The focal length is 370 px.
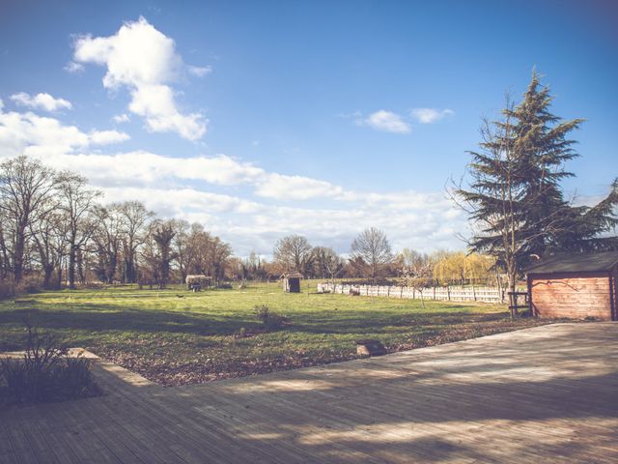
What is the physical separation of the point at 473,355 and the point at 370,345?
108 inches

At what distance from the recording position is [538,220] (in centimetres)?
2372

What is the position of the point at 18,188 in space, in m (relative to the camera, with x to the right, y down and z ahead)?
(-31.41, -4.65, 40.12)

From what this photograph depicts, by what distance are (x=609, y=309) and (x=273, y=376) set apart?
629 inches

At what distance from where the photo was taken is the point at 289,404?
625 cm

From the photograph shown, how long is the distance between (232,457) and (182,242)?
7003 centimetres

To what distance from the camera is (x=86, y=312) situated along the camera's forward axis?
66.5ft

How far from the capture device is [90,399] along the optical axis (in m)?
6.76

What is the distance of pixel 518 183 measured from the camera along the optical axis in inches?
950

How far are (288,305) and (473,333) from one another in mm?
15225

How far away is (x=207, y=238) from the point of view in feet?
242

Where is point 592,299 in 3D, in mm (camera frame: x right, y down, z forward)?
(12819, 3036, 16766)

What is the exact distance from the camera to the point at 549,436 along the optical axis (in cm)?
463

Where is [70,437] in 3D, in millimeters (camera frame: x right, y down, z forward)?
(-3241, 2783, 5027)

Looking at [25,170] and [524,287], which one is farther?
[25,170]

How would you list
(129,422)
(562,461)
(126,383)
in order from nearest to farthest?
(562,461), (129,422), (126,383)

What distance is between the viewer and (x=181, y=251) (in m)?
69.9

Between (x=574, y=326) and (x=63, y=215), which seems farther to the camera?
(x=63, y=215)

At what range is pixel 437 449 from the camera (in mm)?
4363

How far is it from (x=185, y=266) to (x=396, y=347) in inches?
2583

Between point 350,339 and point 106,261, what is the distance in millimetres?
58692

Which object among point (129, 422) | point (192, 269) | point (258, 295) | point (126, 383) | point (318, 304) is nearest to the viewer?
point (129, 422)
